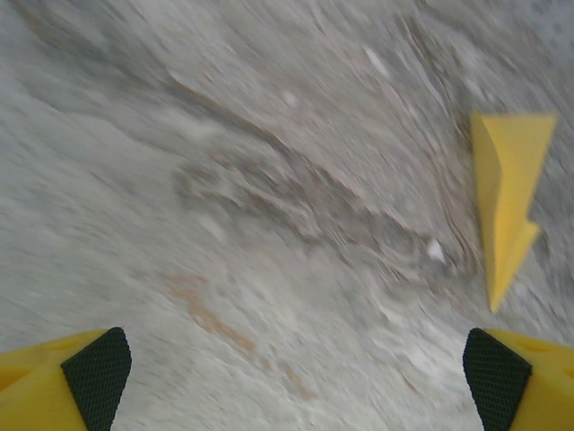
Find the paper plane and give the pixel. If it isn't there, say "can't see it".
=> (504, 197)
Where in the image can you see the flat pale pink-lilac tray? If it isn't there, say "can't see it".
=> can't see it
